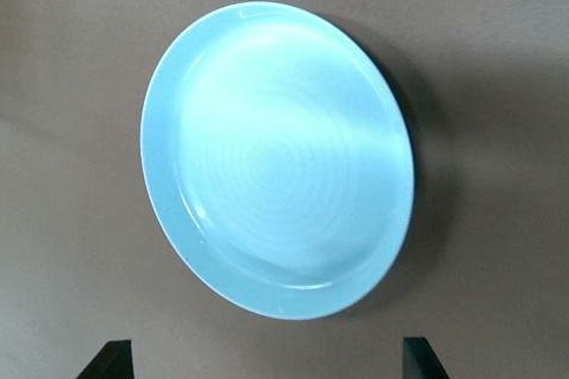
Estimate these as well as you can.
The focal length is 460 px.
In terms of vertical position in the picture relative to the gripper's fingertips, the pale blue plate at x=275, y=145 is further up.
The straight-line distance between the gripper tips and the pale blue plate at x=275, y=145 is 5.3 in.
